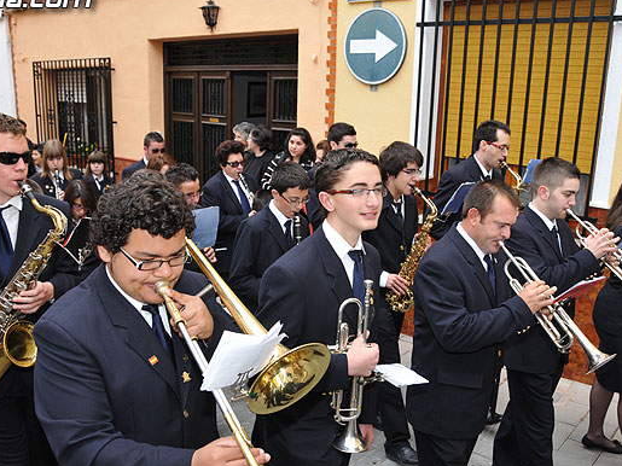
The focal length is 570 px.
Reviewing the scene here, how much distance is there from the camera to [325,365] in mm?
2302

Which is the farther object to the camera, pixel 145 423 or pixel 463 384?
pixel 463 384

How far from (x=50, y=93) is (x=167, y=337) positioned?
508 inches

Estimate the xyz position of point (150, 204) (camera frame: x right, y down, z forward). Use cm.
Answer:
(-57, -10, 199)

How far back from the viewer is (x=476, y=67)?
22.4ft

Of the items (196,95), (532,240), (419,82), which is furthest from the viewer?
(196,95)

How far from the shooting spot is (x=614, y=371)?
4.48m

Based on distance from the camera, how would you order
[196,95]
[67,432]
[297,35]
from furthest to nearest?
[196,95] → [297,35] → [67,432]

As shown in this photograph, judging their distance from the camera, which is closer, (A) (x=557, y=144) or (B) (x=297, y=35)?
(A) (x=557, y=144)

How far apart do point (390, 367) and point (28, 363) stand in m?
2.00

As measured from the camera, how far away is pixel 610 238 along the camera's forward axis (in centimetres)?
398

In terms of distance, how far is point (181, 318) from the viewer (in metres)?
2.01

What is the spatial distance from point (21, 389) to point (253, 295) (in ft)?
5.64

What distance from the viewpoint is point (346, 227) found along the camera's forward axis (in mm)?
3046

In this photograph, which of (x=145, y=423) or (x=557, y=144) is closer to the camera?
(x=145, y=423)

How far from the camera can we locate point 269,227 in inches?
180

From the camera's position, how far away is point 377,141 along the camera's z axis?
24.7ft

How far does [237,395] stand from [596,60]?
5629mm

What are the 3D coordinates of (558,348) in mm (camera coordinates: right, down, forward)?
(1602, 747, 3728)

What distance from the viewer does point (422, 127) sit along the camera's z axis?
23.4 ft

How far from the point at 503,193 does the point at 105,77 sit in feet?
33.4

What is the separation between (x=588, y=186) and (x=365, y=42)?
3254mm

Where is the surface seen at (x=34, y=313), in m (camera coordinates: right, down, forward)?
(-1.66, 0.48, 3.37)
